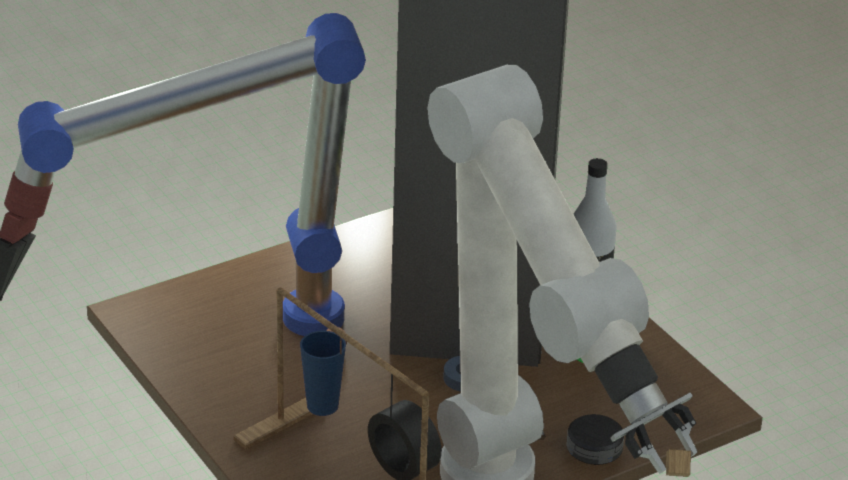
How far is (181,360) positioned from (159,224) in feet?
5.853

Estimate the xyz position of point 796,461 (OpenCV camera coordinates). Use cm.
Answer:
(76.9, 45.7, 473.7)

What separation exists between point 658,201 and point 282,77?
224.2cm

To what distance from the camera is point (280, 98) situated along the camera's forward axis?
584.8 cm

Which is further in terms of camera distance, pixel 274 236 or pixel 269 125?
pixel 269 125

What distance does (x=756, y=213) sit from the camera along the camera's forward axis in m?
5.482

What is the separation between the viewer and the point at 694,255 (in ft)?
17.493

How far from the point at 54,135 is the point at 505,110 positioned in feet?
2.416

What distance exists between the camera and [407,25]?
3302 mm

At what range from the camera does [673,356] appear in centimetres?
366.3

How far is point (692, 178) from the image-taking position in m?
5.599

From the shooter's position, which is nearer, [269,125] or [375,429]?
[375,429]

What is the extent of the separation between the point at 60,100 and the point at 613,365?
3117 millimetres

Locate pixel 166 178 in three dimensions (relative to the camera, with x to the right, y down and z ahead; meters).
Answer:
(-0.621, -0.148, 5.532)

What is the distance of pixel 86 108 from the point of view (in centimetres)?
341.8

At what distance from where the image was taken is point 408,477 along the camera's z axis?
10.752 feet

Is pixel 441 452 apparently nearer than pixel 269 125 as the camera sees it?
Yes

